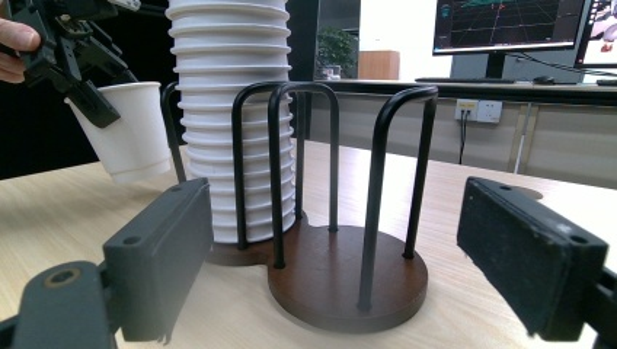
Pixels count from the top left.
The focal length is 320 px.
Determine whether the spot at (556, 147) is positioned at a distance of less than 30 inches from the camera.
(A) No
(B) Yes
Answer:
A
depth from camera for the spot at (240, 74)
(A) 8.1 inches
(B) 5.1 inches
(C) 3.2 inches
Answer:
A
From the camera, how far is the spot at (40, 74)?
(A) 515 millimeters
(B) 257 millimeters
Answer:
B
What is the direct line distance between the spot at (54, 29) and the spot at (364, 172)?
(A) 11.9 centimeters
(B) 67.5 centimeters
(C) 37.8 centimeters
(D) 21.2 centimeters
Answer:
C
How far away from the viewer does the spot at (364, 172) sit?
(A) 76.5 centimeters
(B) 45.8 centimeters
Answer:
B
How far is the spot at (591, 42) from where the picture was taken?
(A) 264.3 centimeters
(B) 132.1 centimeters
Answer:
B
